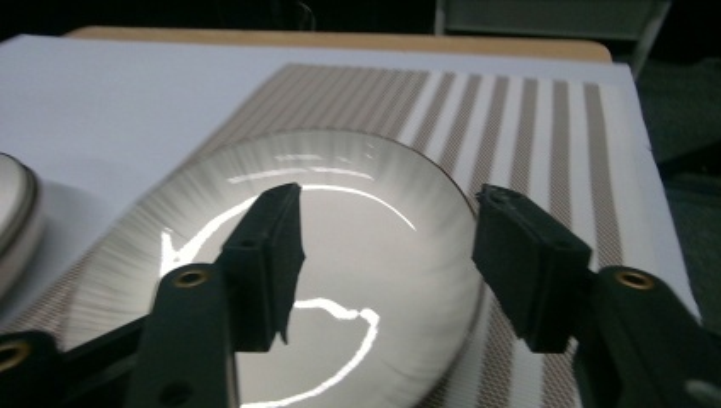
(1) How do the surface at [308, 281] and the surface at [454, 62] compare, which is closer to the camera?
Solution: The surface at [308, 281] is closer.
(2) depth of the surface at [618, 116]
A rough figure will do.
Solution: That's 255 millimeters.
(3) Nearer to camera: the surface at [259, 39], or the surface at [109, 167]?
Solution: The nearer one is the surface at [109, 167].
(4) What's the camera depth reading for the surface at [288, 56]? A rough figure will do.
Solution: The surface at [288, 56] sits about 396 millimeters away.
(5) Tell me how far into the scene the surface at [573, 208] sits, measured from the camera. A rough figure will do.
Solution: It's about 199 millimeters away.
